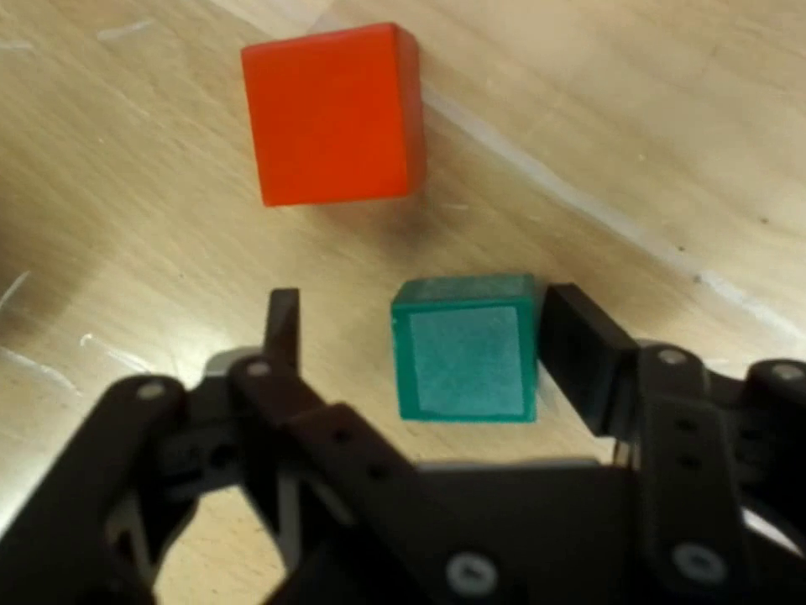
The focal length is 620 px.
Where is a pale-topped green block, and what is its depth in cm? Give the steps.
Location: (466, 361)
Edge pixels: (465, 422), (467, 276)
Span in the image = sqrt((467 - 465)**2 + (422 - 276)**2) = 146 px
Physical span ~ 4.0 cm
Distance from the camera = focal length * physical span / span in the image = 620 * 4.0 / 146 = 17.0 cm
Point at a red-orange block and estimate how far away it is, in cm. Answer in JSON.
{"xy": [335, 118], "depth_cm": 15.2}
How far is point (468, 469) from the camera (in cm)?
9.4
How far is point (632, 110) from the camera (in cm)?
16.1
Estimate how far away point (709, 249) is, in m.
0.162
